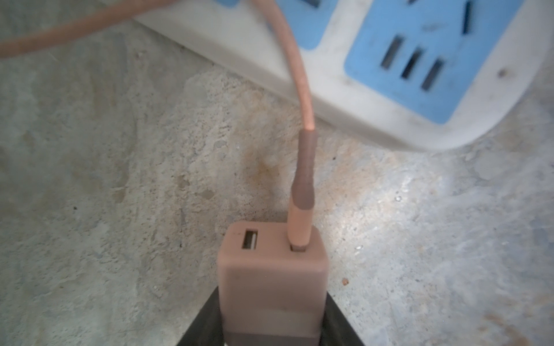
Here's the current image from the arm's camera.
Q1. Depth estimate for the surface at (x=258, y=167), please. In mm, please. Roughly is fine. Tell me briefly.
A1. 91 mm.

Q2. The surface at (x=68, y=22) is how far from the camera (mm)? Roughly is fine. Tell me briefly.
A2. It's about 83 mm away.

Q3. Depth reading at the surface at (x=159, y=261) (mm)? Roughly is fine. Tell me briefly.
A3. That's 106 mm.

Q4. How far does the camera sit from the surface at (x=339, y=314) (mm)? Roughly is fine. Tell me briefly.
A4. The depth is 71 mm.

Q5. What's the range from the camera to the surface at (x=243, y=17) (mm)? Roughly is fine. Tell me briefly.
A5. 53 mm.

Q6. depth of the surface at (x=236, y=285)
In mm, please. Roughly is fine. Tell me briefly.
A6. 69 mm.

